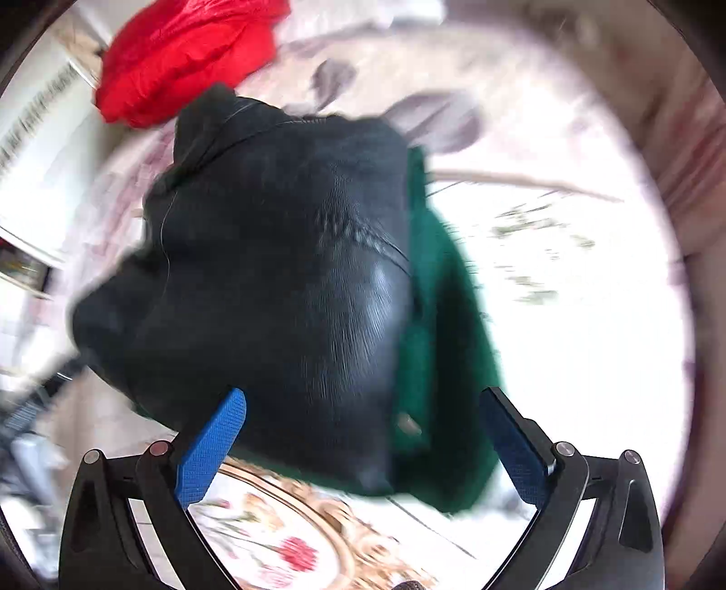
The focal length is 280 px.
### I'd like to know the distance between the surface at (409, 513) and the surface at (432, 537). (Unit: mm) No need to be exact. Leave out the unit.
52

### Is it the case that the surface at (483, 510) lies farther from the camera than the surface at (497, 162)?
No.

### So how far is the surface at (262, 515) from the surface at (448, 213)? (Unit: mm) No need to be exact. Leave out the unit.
535

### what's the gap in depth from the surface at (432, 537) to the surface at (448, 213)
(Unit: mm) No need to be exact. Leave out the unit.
126

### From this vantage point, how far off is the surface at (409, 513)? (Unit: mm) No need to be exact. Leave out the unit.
280

